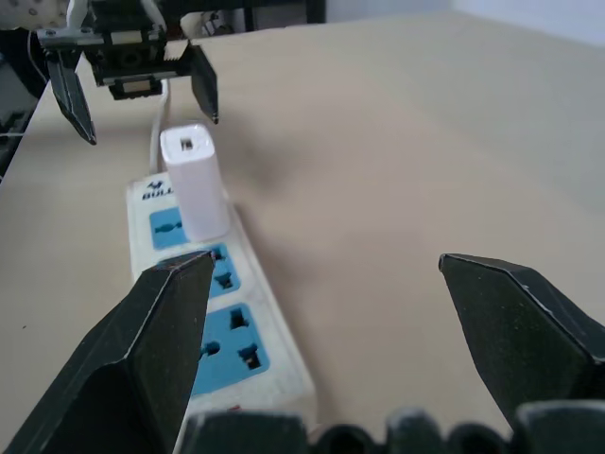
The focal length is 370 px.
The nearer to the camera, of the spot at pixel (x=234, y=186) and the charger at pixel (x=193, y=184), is the charger at pixel (x=193, y=184).
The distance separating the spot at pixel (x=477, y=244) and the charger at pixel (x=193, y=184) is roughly 16.4 cm.
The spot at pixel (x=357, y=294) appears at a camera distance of 19.4 cm.
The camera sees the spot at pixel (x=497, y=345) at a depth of 7.7 cm.
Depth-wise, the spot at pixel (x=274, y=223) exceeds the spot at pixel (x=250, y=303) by 6.7 cm.
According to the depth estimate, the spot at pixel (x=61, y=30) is 23.9 cm from the camera.
